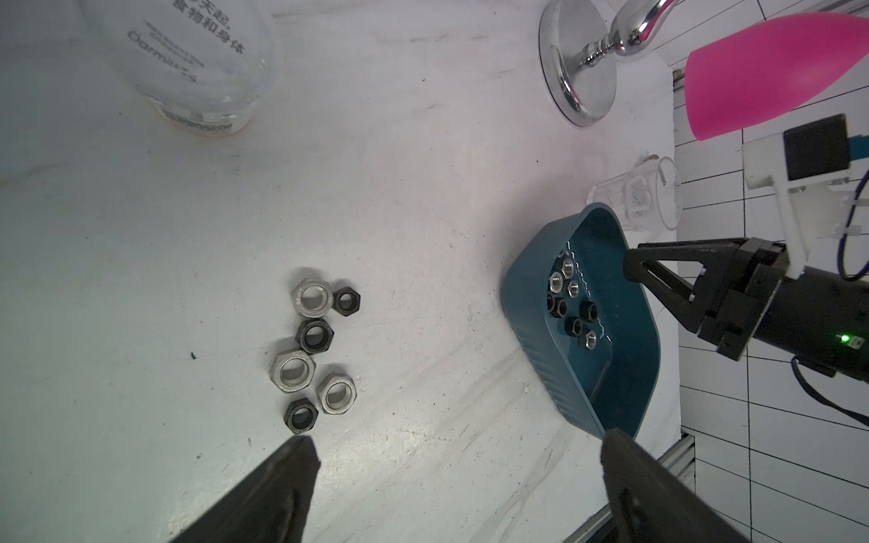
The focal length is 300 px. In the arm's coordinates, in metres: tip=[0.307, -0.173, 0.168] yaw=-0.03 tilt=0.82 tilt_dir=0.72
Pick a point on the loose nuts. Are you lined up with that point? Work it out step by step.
Loose nuts: pixel (291, 371)
Spot straight below the gripper: (317, 360)
Gap right in the image ≈ -0.017 m
Gap up in the image ≈ -0.006 m
Image right, in the arm's axes = (cos(yaw), sin(yaw)) = (cos(-0.03), sin(-0.03)) = (1.000, -0.030)
Image up, in the arm's axes = (-sin(yaw), cos(yaw)) = (0.030, 1.000)
Move = gap right * image right + gap up * image up = -0.017 * (1.000, -0.030) + (-0.006) * (0.030, 1.000) = (-0.017, -0.005) m
Target = tip + move = (0.307, -0.173) + (-0.017, -0.005) = (0.290, -0.178) m
Distance to move = sqrt((-0.017)^2 + (-0.005)^2) = 0.018 m
Lined up (within 0.02 m)? 0.018 < 0.02, so yes
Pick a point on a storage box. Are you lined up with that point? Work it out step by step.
Storage box: pixel (526, 319)
Spot straight below the gripper: (317, 360)
Gap right in the image ≈ 0.172 m
Gap up in the image ≈ 0.019 m
Image right, in the arm's axes = (cos(yaw), sin(yaw)) = (cos(-0.03), sin(-0.03)) = (1.000, -0.030)
Image up, in the arm's axes = (-sin(yaw), cos(yaw)) = (0.030, 1.000)
Move = gap right * image right + gap up * image up = 0.172 * (1.000, -0.030) + 0.019 * (0.030, 1.000) = (0.173, 0.014) m
Target = tip + move = (0.307, -0.173) + (0.173, 0.014) = (0.480, -0.159) m
Distance to move = sqrt(0.173^2 + 0.014^2) = 0.174 m
Lined up (within 0.02 m)? 0.174 >= 0.02, so no
